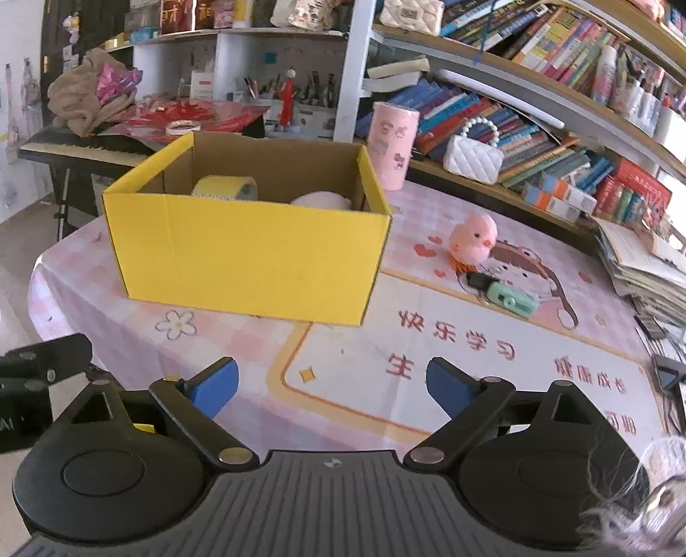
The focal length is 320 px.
Which one is closer up, the pink cylinder at 393,145 or the yellow tape roll at 227,186?
yellow tape roll
The yellow box at 251,260 is how far from the camera, in mm? Leave out the unit.
257
How far is the printed mat at 430,343 from where the picture was taken, in mm? Leave out the unit.
309
Could you estimate how far the spot at 210,362 is from the camera, in mm? Leave out the unit.
248
What's the camera-distance offset of the spot at 462,215 beyond the spot at 479,528, in mm? Leave out the unit.
551
In the actual world, the yellow tape roll at 227,186 is how far from the spot at 462,215, in mm? Leave out the unit.
461
